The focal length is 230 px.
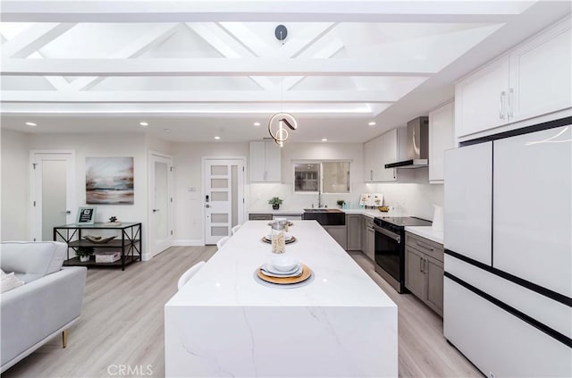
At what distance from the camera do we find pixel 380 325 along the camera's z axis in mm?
1038

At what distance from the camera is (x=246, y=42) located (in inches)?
89.5

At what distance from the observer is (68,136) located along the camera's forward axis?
4.39 m

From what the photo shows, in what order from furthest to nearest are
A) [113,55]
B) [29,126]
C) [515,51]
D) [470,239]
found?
[29,126] → [113,55] → [470,239] → [515,51]

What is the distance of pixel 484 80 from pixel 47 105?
5.01 m

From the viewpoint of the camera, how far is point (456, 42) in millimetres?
1691

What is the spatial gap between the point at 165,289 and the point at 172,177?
9.25 feet

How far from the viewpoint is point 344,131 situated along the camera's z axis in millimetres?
4113

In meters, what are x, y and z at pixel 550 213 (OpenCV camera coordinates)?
(1.50, 0.14, 1.28)

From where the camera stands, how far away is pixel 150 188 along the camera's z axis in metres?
4.45

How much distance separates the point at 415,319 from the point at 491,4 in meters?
2.74

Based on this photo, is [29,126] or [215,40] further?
[29,126]

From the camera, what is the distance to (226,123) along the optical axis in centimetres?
354

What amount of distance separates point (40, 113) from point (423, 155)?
5231 millimetres

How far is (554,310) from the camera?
1.25m

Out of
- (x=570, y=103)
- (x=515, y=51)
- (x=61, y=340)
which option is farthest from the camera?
(x=61, y=340)

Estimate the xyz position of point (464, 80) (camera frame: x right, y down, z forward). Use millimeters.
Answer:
(1565, -949, 1979)

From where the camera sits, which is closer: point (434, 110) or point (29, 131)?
point (434, 110)

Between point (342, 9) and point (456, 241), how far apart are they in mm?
1999

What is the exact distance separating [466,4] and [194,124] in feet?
11.3

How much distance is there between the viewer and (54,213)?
4.45m

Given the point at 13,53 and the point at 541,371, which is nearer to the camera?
the point at 541,371

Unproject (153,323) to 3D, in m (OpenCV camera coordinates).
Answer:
(-1.40, 1.41, 2.38)
